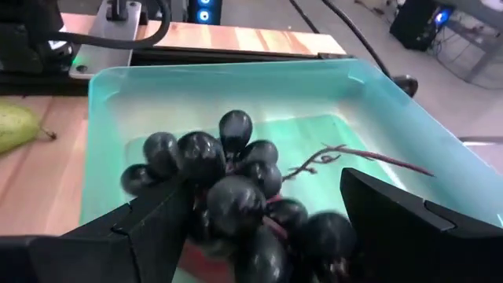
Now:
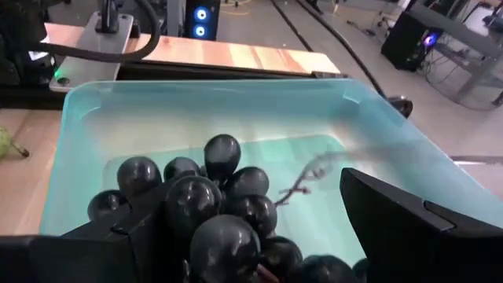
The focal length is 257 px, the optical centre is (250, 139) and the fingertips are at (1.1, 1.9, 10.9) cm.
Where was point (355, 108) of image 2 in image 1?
[360, 88]
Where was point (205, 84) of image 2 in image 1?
[216, 68]
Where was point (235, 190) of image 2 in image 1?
[247, 161]
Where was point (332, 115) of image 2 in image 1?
[338, 96]
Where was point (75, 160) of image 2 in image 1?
[103, 139]
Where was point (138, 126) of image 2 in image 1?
[155, 109]
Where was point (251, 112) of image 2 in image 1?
[259, 94]
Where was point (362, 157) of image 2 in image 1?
[367, 135]
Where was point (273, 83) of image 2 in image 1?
[280, 65]
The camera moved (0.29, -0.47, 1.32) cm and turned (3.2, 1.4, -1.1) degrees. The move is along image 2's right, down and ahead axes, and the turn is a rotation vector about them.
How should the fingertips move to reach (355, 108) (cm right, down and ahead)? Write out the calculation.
Same point in image 1: (360, 88)
Lens distortion: small
Without the rotation = (360, 88) rotated by (-3.2, -1.4, 1.1) degrees = (352, 105)
Shift in x = 352 − 355 = -3 px, too small to triangulate
Depth by eye ≈ 26.7 cm
Right of the camera = (x − centre x) × depth ÷ focal length = (355 − 250) × 26.7 ÷ 257 = 10.9 cm
Down from the camera = (y − centre y) × depth ÷ focal length = (108 − 139) × 26.7 ÷ 257 = -3.2 cm
From the fingertips = (right, down, depth) − fingertips = (10.9, -3.2, 26.7) − (1.1, 1.9, 10.9) = (9.8, -5.1, 15.8) cm
Between the fingers? no
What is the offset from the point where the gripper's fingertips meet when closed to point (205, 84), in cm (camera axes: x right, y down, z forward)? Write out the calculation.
Same point in image 1: (216, 68)
Lens distortion: small
Without the rotation = (216, 68) rotated by (-3.2, -1.4, 1.1) degrees = (211, 82)
Shift in x = 211 − 205 = 6 px, too small to triangulate
Depth by eye ≈ 20.6 cm
Right of the camera = (x − centre x) × depth ÷ focal length = (205 − 250) × 20.6 ÷ 257 = -3.6 cm
Down from the camera = (y − centre y) × depth ÷ focal length = (84 − 139) × 20.6 ÷ 257 = -4.4 cm
From the fingertips = (right, down, depth) − fingertips = (-3.6, -4.4, 20.6) − (1.1, 1.9, 10.9) = (-4.7, -6.3, 9.7) cm
Between the fingers? no
